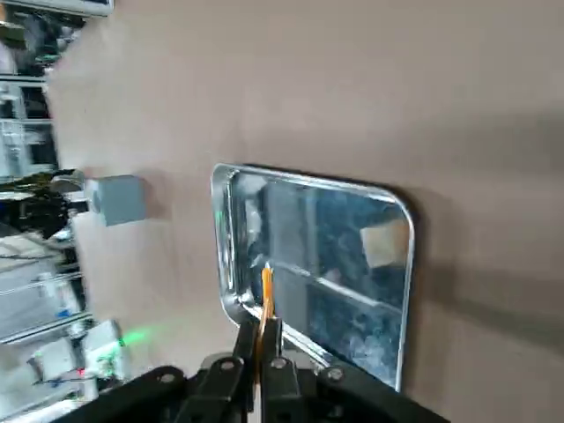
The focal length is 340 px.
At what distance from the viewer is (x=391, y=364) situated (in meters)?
0.275

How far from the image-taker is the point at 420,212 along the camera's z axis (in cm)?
23.4

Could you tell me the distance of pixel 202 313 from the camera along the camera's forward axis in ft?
1.877

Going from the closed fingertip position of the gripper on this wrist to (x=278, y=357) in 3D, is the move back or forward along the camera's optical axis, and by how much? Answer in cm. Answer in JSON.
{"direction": "back", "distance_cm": 4.5}

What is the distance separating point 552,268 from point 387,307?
0.382 ft

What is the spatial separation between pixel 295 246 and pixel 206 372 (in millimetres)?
244

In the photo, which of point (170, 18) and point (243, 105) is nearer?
point (243, 105)

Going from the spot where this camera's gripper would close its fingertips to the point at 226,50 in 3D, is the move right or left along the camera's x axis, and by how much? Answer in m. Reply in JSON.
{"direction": "left", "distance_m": 0.056}

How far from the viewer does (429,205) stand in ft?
0.749

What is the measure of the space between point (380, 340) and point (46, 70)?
5.586 feet

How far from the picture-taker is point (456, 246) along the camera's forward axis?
219 mm

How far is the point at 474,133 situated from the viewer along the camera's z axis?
0.652ft

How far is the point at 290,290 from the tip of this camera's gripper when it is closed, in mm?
214

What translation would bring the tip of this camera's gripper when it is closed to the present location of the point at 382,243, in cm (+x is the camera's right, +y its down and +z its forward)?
(8.4, -3.1, 10.6)

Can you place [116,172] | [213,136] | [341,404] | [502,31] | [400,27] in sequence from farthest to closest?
1. [116,172]
2. [213,136]
3. [400,27]
4. [502,31]
5. [341,404]

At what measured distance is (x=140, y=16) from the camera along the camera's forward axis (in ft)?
1.816

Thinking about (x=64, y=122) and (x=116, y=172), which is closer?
(x=116, y=172)

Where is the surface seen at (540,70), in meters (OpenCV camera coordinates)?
(0.129, -0.071, 0.170)

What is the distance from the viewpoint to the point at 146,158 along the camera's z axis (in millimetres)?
652

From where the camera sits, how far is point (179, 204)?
56.9cm

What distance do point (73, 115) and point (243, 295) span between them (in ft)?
3.410

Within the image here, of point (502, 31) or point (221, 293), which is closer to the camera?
point (502, 31)

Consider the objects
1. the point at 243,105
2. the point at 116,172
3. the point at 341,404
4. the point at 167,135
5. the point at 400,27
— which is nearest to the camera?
the point at 341,404

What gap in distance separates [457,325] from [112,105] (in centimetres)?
80.4

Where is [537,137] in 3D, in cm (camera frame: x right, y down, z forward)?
(13.2, -3.9, 17.6)

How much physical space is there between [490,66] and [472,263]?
11.6cm

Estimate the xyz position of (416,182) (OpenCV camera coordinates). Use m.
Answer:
(0.091, -0.021, 0.233)
